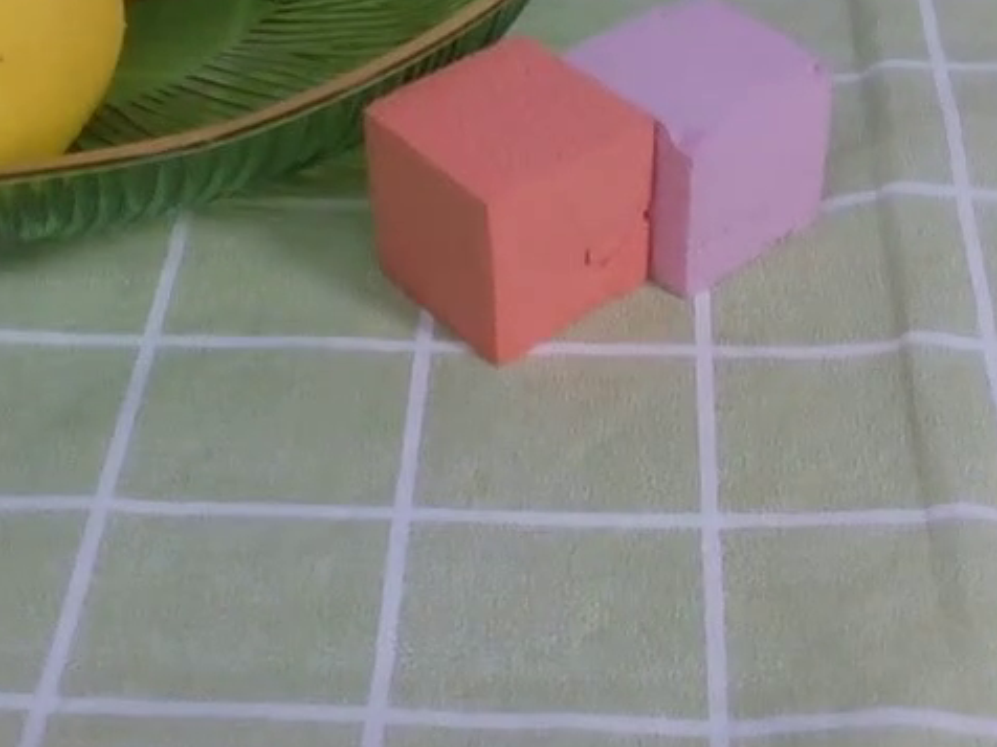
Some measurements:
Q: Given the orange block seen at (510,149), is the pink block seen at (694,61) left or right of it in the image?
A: right
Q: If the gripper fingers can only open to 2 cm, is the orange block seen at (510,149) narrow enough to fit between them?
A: nope
